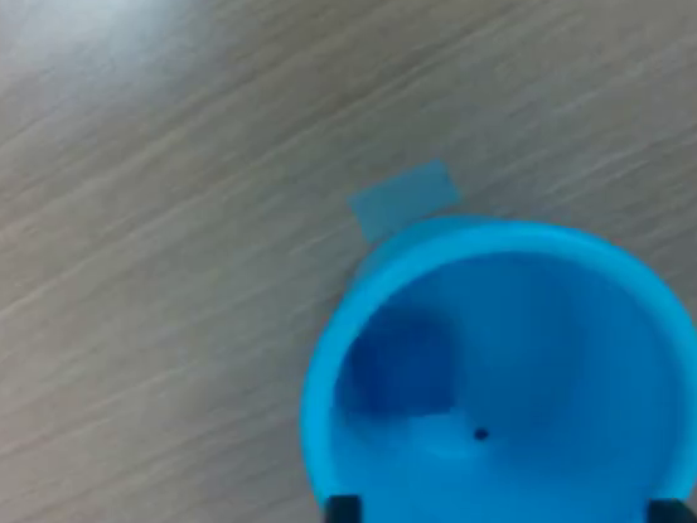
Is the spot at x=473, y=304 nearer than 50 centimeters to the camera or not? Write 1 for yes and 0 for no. 1
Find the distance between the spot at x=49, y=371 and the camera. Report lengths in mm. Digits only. 259
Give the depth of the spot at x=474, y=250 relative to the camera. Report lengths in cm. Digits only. 18.1
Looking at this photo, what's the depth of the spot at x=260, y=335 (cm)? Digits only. 25.8
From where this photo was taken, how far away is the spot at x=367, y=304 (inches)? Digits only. 7.1
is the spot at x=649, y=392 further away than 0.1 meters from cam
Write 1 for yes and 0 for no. 1
